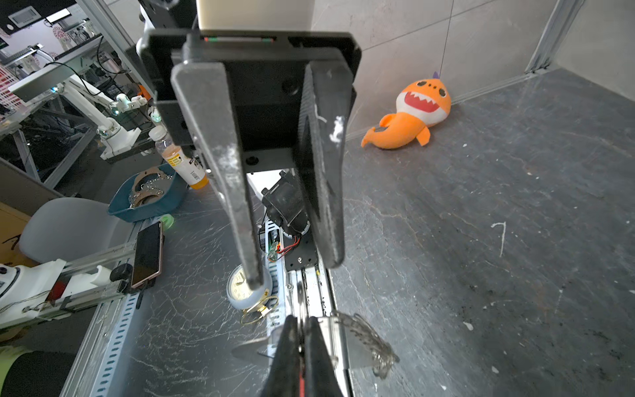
[INFO] the spot at pixel (227, 163) distance to camera (cm): 8.2
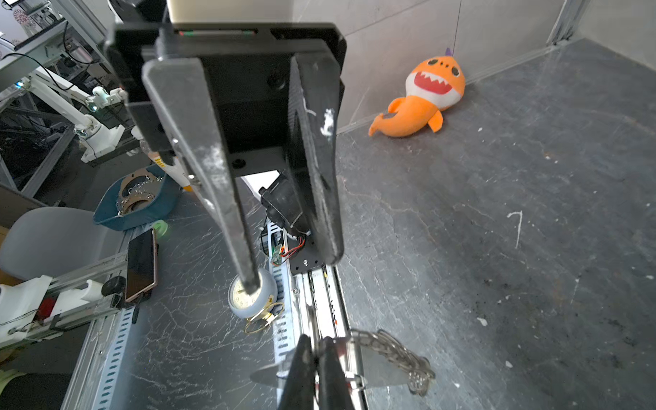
[INFO] the spot at pixel (80, 348) distance to camera (cm): 51.8
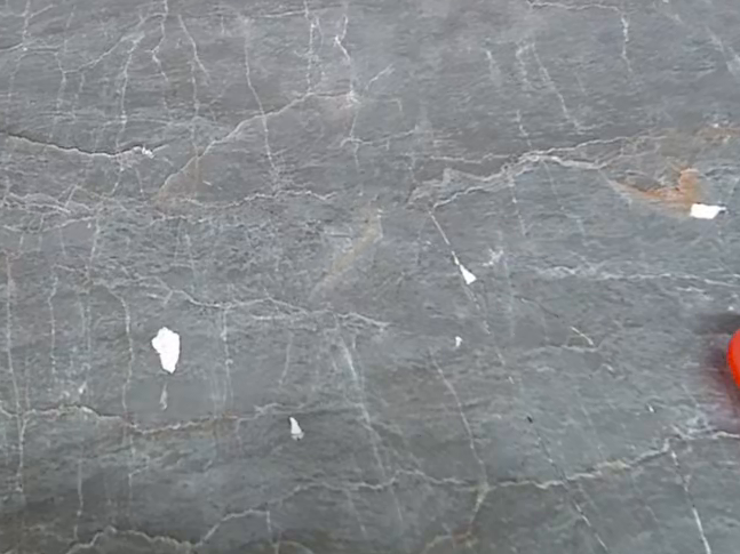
[INFO] the spot at pixel (4, 482) distance to camera (cm): 15.3
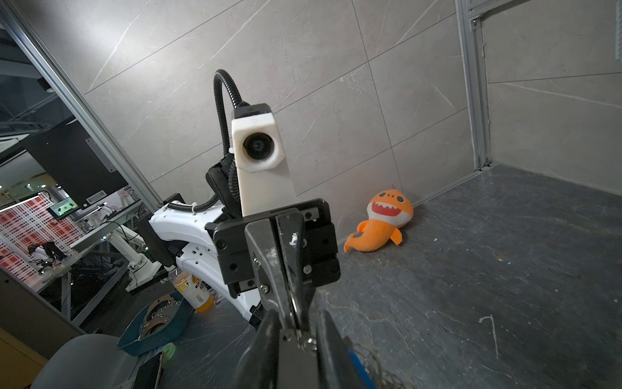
[INFO] the spot at pixel (148, 40) distance to camera (cm): 54.6
